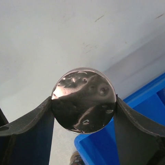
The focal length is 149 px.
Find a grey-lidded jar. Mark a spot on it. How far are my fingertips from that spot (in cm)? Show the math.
Where the fingertips would meet: at (84, 99), depth: about 14.9 cm
Grey-lidded jar: at (84, 100), depth: about 12.6 cm
Forward = object depth - fingertip depth = 12.6 - 14.9 = -2.3 cm
Right of the fingertips: about 0.0 cm
Down from the fingertips: about -0.2 cm
Distance = sqrt(forward^2 + right^2 + down^2) = sqrt((-2.3)^2 + 0.0^2 + (-0.2)^2) = 2.3 cm
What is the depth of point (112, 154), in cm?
33.1
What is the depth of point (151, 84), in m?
0.316
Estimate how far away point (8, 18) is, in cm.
35.8
